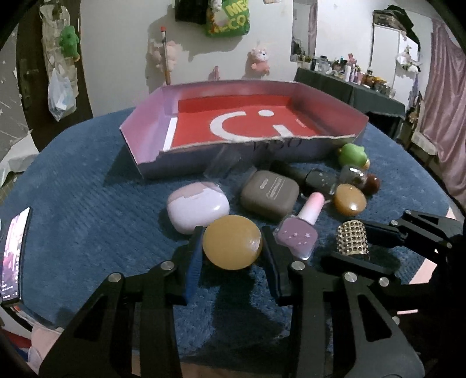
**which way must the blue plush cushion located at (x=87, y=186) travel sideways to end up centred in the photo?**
right

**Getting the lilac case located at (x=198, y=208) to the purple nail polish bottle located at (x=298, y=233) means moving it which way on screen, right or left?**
right

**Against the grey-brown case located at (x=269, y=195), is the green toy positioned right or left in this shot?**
right

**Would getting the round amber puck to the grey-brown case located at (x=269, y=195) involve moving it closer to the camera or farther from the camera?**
farther

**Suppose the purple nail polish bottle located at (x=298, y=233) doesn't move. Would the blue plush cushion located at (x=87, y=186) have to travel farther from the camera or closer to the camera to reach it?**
closer

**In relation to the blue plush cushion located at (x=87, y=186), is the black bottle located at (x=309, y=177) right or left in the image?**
right

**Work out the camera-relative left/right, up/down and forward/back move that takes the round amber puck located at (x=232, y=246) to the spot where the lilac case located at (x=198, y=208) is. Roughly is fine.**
left 3 centimetres, then up 2 centimetres, then forward 3 centimetres

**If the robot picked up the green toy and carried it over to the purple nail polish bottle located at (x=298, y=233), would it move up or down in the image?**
down

